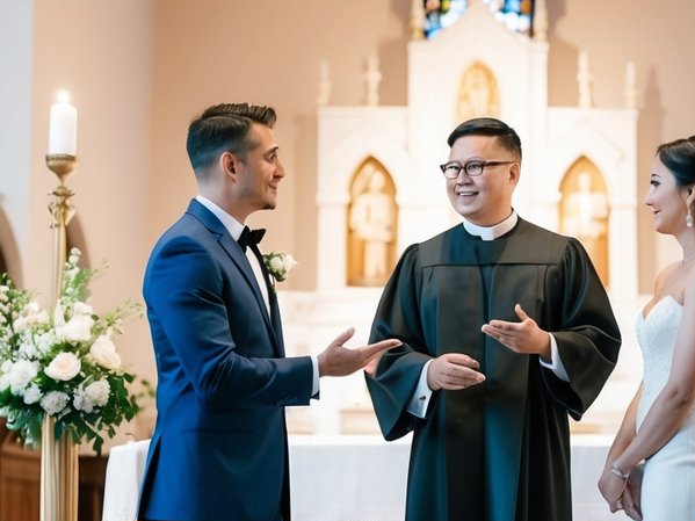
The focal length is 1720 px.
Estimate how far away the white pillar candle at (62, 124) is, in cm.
610.5
